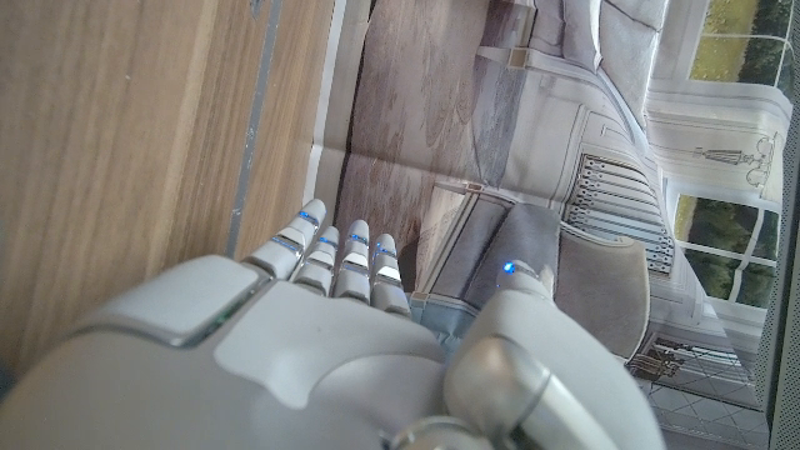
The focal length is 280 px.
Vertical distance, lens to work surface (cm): 10.9
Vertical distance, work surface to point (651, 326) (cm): 59.2
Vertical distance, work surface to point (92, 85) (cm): 0.0
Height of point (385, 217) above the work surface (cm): 13.5
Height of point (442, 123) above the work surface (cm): 19.1
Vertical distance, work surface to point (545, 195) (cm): 36.8
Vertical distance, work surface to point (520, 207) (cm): 33.6
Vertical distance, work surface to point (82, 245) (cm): 0.0
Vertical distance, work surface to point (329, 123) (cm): 2.4
